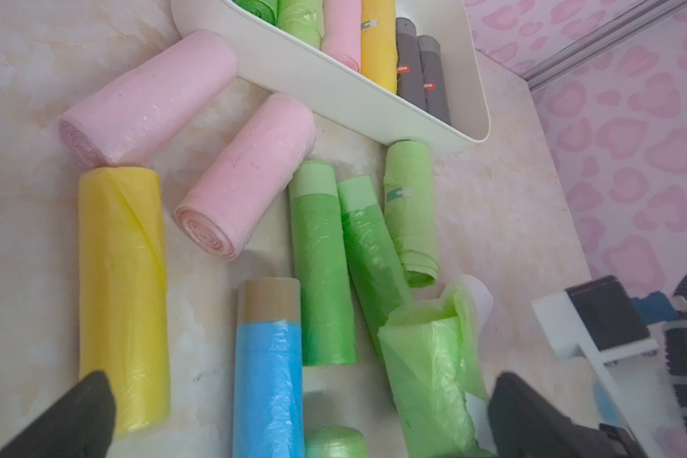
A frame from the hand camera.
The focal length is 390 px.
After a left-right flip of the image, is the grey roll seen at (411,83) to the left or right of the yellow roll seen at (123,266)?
left
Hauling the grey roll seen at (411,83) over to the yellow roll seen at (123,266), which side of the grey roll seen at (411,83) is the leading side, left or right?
left
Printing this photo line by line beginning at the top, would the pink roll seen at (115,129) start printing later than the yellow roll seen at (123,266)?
no
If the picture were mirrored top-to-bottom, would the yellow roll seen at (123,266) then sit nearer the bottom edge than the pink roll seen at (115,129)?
no
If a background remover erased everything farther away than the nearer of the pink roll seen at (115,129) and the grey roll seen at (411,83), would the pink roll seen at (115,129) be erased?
no
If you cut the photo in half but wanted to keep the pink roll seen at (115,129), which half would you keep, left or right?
left
